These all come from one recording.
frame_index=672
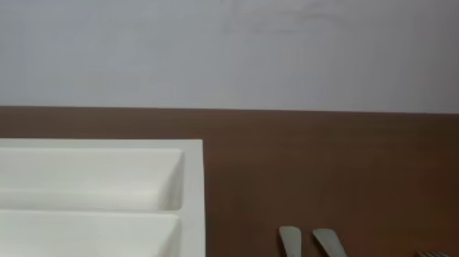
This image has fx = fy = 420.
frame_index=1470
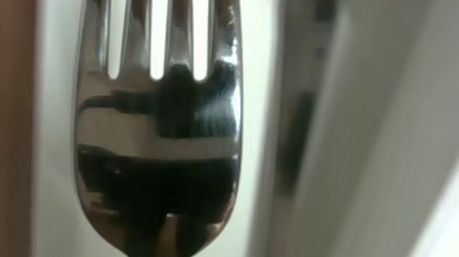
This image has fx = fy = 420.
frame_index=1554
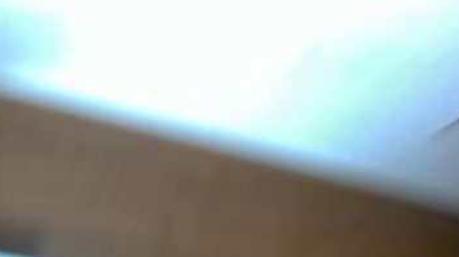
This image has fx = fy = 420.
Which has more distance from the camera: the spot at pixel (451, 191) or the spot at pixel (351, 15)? My answer is the spot at pixel (451, 191).
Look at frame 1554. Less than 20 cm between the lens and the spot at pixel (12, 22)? no
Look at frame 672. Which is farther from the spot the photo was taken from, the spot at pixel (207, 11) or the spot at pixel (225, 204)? The spot at pixel (207, 11) is farther.
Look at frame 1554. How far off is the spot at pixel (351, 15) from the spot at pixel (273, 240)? Around 25.5 cm.
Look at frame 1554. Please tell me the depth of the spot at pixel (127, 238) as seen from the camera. Estimated at 41.9 cm.
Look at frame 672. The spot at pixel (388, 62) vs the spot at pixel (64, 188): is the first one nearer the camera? no
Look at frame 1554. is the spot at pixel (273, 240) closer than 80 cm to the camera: yes
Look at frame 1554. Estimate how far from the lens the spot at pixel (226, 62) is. Looks like 41.7 cm.
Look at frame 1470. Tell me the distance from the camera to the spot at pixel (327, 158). Close to 16.1 cm.
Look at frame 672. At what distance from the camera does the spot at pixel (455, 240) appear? About 39.2 cm from the camera.
